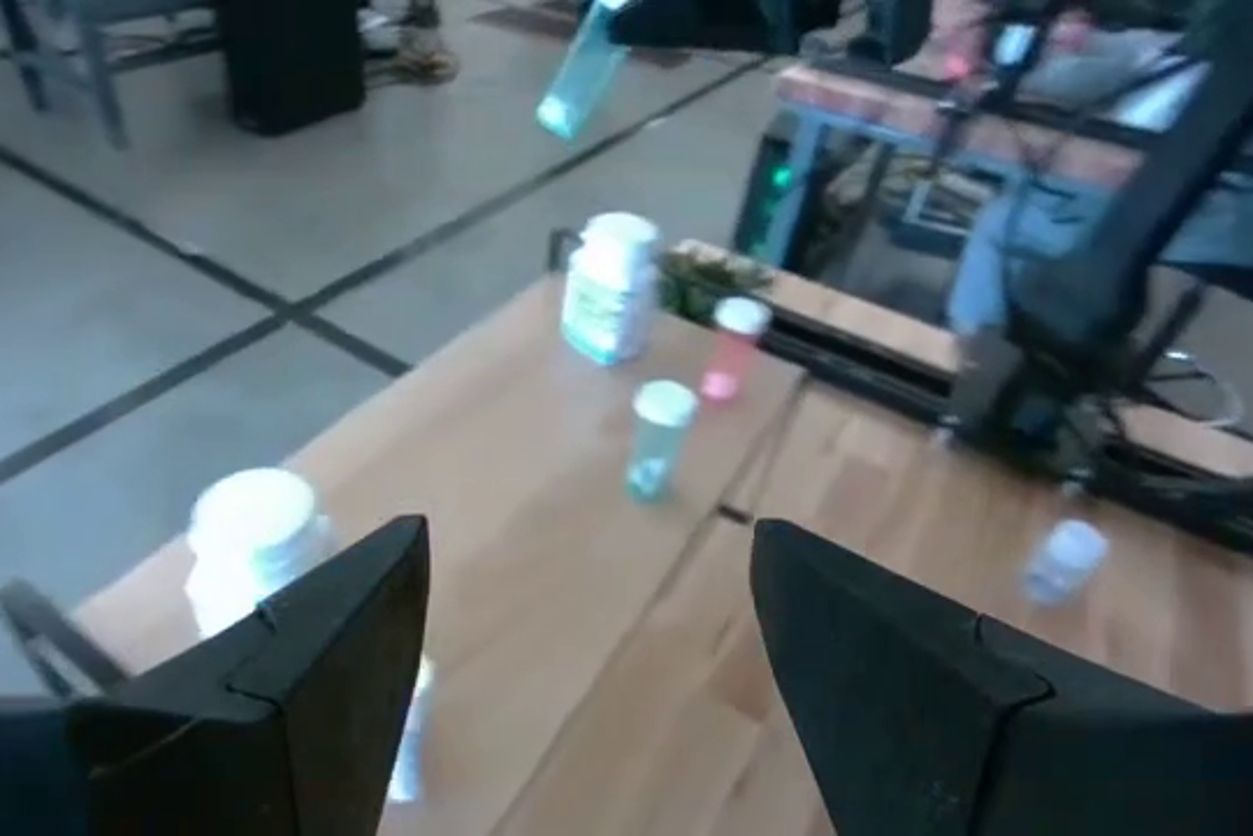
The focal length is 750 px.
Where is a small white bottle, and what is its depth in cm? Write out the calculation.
Location: (1070, 556)
Endpoints: (1031, 600), (1093, 528)
Apparent size = √((1093 − 1031)² + (600 − 528)²) = 95 px
Physical size ≈ 7.0 cm
Distance = focal length × physical size / apparent size = 750 × 7.0 / 95 = 55.3 cm
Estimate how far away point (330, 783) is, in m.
0.067
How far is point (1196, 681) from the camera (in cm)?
50.2
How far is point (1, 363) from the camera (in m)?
1.844
